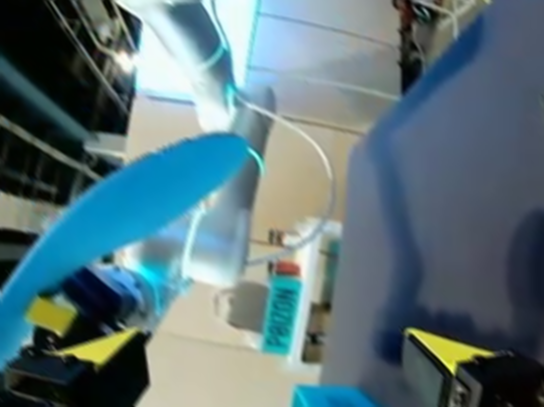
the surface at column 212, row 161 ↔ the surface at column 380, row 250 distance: 61 centimeters.
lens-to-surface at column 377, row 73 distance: 240 centimeters.
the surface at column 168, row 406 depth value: 229 centimeters.
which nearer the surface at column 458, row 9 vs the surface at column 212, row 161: The surface at column 212, row 161.
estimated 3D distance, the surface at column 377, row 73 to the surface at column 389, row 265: 210 centimeters.
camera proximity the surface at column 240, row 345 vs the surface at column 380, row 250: The surface at column 380, row 250.
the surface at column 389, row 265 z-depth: 67 centimeters.
